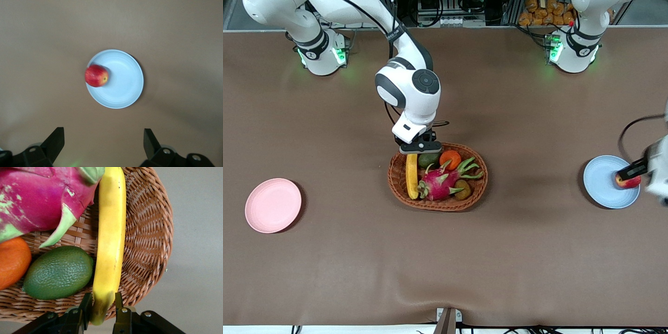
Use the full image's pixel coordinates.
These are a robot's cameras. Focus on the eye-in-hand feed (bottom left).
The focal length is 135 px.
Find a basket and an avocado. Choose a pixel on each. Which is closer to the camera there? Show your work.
Basket: pixel (146, 236), depth ≈ 20.9 cm
Avocado: pixel (57, 271), depth ≈ 15.2 cm
Comparison: 15.2 < 20.9
Closer to the camera: avocado
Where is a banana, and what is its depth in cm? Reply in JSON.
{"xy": [109, 243], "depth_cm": 17.9}
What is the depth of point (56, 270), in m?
0.152
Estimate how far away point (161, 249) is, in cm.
18.4
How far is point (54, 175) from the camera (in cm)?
11.1
